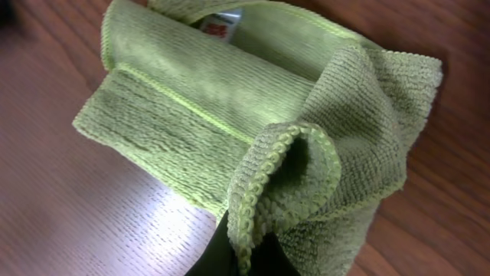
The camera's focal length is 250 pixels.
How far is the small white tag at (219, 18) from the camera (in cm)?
16.3
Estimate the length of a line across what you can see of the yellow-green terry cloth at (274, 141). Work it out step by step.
Physical size ≈ 18.8 cm
Opposite edges: (104, 80), (399, 187)
Size in pixels = √((399 − 104)² + (187 − 80)²) = 314 px
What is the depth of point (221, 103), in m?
0.152
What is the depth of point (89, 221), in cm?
19.4
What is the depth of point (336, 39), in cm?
14.2
